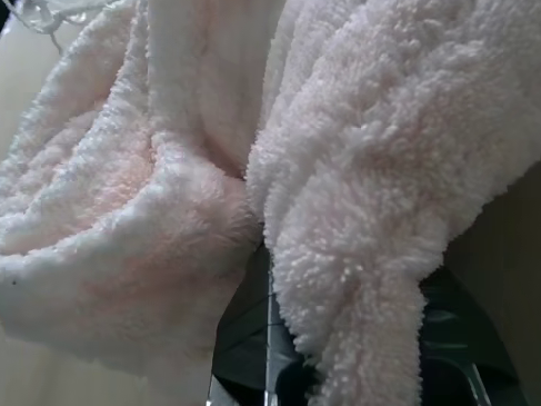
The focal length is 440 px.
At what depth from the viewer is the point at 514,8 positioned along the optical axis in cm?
5.2

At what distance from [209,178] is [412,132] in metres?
0.038

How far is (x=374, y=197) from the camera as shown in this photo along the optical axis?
55 mm

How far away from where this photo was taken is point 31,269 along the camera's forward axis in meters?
0.082

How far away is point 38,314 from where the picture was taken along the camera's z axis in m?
0.085

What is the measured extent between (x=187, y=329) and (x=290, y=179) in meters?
0.040

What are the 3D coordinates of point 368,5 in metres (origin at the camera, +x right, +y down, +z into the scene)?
(0.014, -0.028, 0.061)

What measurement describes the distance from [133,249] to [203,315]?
0.019 metres

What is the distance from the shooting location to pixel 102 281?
80mm

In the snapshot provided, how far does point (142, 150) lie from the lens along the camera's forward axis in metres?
0.093

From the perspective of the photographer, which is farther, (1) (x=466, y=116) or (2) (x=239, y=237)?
(2) (x=239, y=237)

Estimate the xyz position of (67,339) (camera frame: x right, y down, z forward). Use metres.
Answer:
(-0.040, 0.027, 0.089)

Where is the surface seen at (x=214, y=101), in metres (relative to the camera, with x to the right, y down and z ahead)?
(-0.011, -0.021, 0.090)

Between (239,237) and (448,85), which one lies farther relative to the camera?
(239,237)

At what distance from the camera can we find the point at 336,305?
5.5cm

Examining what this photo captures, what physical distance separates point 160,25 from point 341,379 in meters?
0.072

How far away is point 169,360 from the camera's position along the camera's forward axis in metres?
0.088

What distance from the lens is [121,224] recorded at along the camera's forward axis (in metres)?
0.075

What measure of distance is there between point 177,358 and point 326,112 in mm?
57
